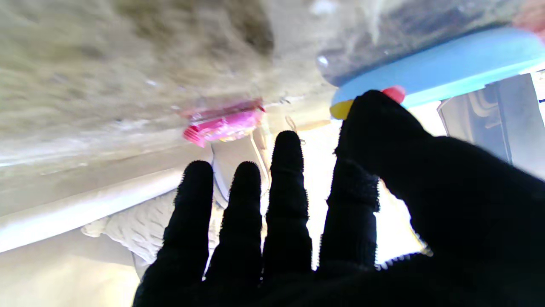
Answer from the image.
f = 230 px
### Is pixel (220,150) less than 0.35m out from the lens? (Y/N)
N

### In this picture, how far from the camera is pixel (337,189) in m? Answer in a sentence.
It's 0.115m away.

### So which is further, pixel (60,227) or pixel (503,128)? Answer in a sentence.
The more distant is pixel (503,128).

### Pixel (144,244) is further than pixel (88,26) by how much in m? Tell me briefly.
Roughly 0.355m.

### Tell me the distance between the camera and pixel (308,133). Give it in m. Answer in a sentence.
It's 0.549m away.

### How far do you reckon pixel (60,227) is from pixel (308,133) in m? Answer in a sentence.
I get 0.495m.

